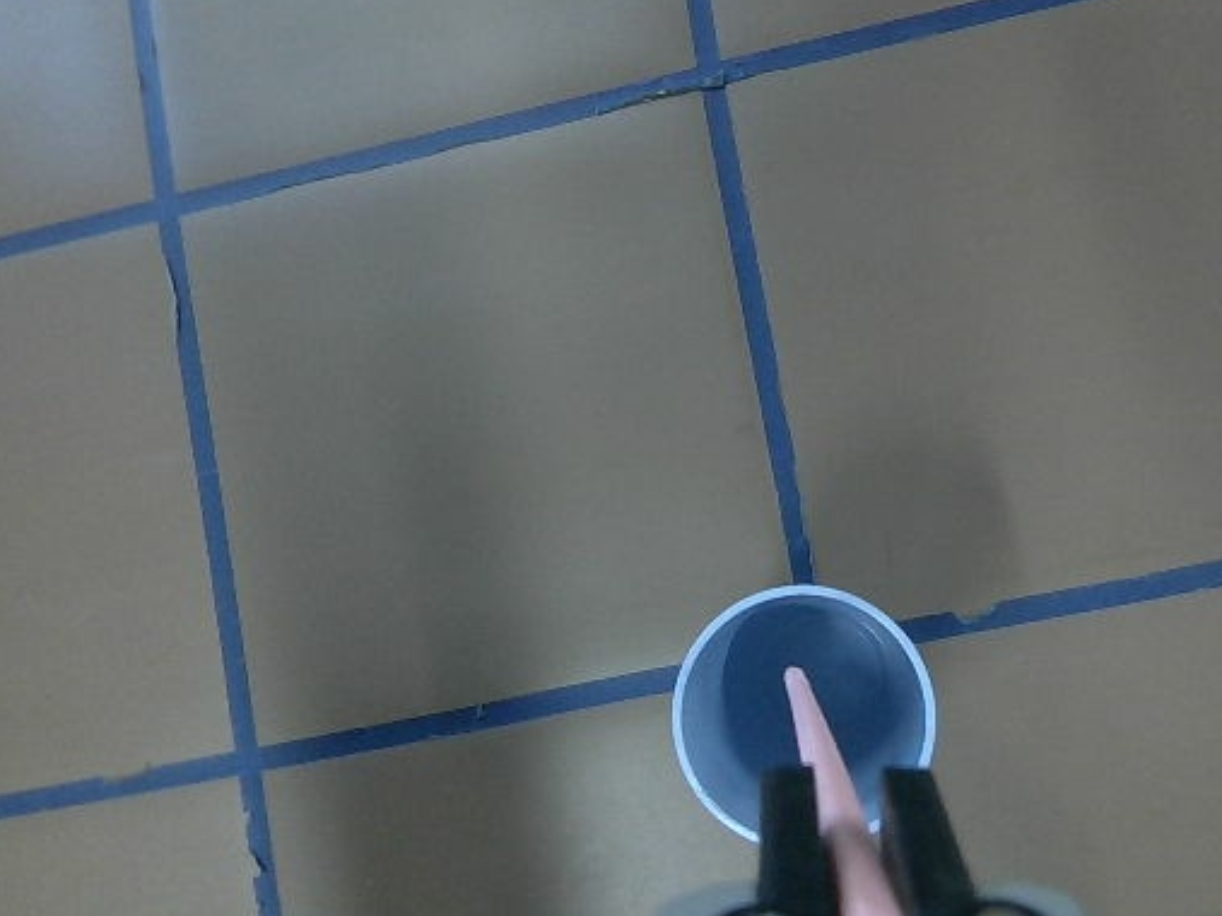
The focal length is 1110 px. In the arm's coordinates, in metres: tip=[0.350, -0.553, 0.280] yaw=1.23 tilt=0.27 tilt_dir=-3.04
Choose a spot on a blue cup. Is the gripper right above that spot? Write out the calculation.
Blue cup: pixel (864, 664)
Where the gripper would land: (848, 845)
Gap right in the image ≈ -0.006 m
Gap up in the image ≈ 0.011 m
Image right, in the arm's axes = (cos(yaw), sin(yaw)) = (cos(1.23), sin(1.23)) = (0.334, 0.942)
Image up, in the arm's axes = (-sin(yaw), cos(yaw)) = (-0.942, 0.334)
Move = gap right × image right + gap up × image up = -0.006 × (0.334, 0.942) + 0.011 × (-0.942, 0.334) = (-0.012, -0.002) m
Target = tip + move = (0.350, -0.553) + (-0.012, -0.002) = (0.338, -0.555) m
Distance to move = √((-0.012)² + (-0.002)²) = 0.012 m
Lined up (within 0.02 m)? 0.012 < 0.02, so yes
